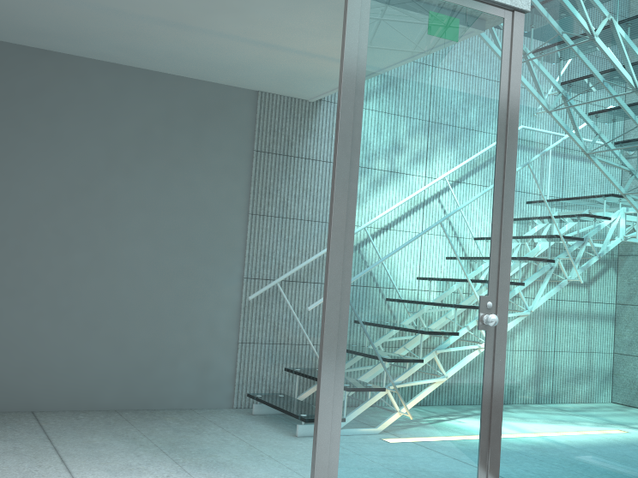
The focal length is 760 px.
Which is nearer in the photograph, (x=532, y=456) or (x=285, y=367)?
(x=532, y=456)

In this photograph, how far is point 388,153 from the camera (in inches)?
116

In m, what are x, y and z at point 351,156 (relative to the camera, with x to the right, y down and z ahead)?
(0.12, -0.31, 2.88)

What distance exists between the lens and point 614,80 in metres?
3.51

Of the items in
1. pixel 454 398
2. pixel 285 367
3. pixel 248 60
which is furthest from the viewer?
pixel 285 367

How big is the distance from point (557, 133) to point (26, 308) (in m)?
2.93

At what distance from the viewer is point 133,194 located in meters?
4.49

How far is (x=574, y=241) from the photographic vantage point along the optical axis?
338 centimetres

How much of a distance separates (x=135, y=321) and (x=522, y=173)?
2.43m

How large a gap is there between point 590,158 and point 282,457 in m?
1.97

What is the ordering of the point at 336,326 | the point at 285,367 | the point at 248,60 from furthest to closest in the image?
the point at 285,367 → the point at 248,60 → the point at 336,326

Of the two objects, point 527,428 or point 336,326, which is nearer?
point 336,326

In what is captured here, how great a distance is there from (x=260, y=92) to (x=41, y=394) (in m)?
2.21

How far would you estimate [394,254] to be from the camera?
2.96m

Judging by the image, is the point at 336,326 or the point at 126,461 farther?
the point at 126,461

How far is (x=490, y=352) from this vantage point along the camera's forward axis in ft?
10.3

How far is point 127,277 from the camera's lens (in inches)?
176

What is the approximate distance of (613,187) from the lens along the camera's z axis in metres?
3.49

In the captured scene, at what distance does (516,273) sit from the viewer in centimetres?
322

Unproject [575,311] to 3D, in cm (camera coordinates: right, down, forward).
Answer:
(115, 32, 337)

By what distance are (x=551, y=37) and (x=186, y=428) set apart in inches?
105

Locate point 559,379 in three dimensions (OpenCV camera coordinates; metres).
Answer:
(1.06, 0.62, 3.32)

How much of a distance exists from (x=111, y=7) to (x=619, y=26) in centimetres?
237
